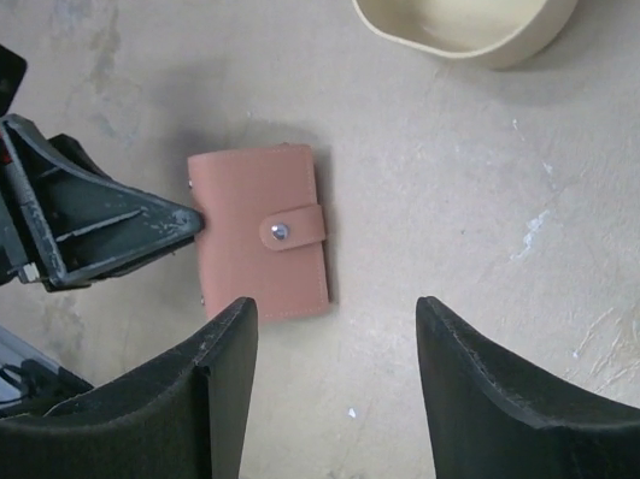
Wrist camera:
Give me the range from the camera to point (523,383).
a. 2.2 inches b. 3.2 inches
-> b
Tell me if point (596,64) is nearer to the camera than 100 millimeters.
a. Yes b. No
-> b
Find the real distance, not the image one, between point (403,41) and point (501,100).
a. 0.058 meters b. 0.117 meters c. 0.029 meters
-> a
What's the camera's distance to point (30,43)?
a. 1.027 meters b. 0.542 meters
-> b
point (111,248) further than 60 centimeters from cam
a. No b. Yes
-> a
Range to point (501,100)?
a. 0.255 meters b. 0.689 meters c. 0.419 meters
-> a
